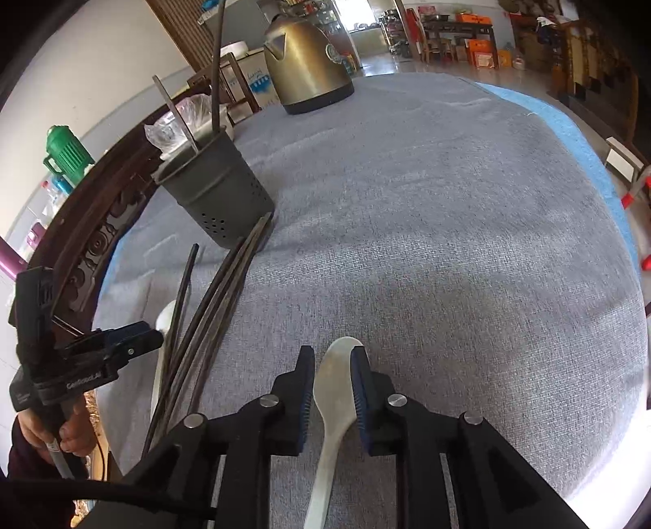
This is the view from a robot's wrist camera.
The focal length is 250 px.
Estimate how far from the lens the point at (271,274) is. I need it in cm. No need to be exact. 20
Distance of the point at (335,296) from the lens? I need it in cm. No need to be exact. 17
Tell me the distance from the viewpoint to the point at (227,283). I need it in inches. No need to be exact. 8
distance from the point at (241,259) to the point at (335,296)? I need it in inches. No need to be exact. 4
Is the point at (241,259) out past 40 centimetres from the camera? no
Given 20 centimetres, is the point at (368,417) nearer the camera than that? yes
